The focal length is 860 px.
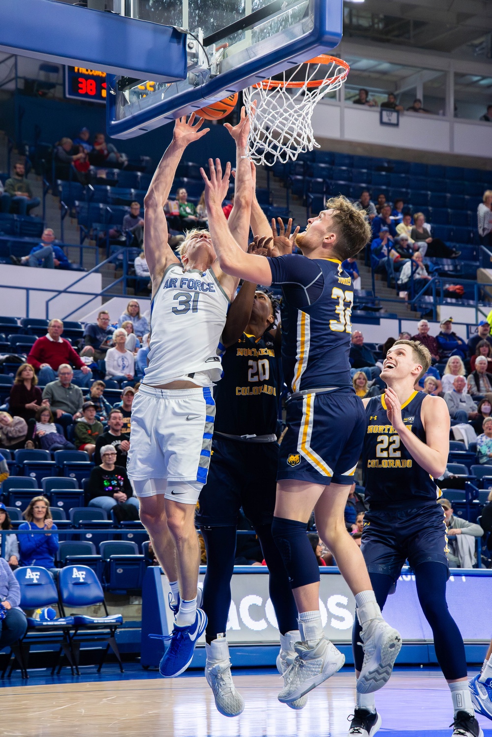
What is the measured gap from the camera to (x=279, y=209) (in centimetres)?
2367

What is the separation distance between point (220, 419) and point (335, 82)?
3.15 metres

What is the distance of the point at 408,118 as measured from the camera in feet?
92.0

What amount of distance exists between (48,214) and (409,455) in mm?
18076

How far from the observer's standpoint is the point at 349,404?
17.1 ft

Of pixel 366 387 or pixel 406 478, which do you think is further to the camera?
pixel 366 387

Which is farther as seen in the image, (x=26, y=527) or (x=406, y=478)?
(x=26, y=527)

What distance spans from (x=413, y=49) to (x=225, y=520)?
26281 millimetres

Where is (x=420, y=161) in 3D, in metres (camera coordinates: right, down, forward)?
(5.92, -7.00, 29.16)

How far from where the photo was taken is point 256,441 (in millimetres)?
5789

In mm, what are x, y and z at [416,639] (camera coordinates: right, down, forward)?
(1990, 3152, 10031)

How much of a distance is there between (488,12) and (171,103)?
2591 centimetres

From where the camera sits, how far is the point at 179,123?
5.64m

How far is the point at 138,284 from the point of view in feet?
62.6

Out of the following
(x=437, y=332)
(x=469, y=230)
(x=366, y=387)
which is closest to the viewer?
(x=366, y=387)

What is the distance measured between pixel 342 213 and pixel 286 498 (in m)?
1.82

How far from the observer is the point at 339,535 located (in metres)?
5.20

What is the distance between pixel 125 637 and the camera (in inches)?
415

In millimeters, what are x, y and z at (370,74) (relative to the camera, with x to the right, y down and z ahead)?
(4192, -9896, 28969)

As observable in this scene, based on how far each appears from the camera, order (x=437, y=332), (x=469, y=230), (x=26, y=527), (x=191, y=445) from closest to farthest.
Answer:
(x=191, y=445) < (x=26, y=527) < (x=437, y=332) < (x=469, y=230)

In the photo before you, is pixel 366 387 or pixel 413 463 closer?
pixel 413 463

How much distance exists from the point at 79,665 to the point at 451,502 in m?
6.07

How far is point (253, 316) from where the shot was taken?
19.7 feet
